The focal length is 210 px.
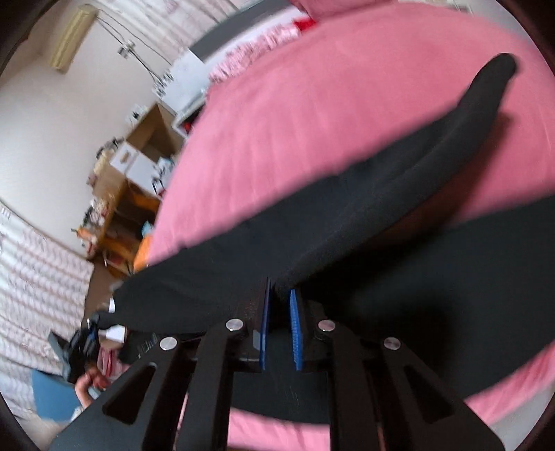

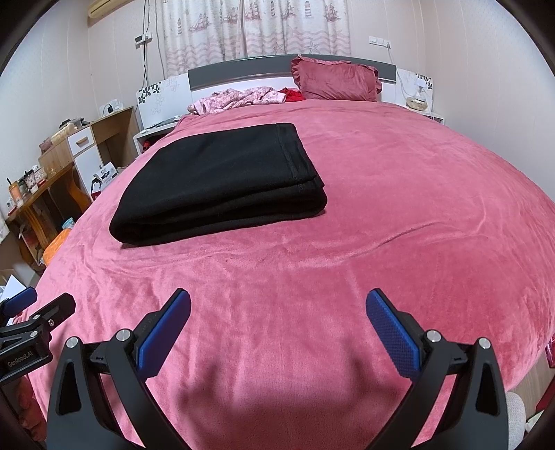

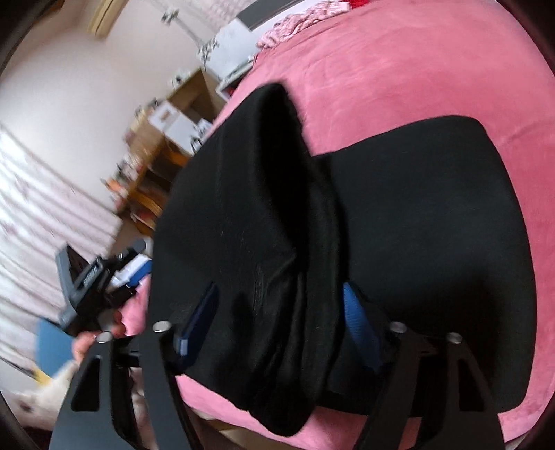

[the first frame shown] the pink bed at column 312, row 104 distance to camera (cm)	38.0
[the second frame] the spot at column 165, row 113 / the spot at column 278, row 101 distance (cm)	103.5
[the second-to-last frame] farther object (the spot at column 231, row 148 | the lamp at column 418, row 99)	lamp at column 418, row 99
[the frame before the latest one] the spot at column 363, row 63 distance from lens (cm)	127.9
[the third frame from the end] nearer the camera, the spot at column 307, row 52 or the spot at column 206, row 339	spot at column 206, row 339
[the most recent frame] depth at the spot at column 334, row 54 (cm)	35.2
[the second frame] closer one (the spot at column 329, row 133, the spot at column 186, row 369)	spot at column 186, row 369
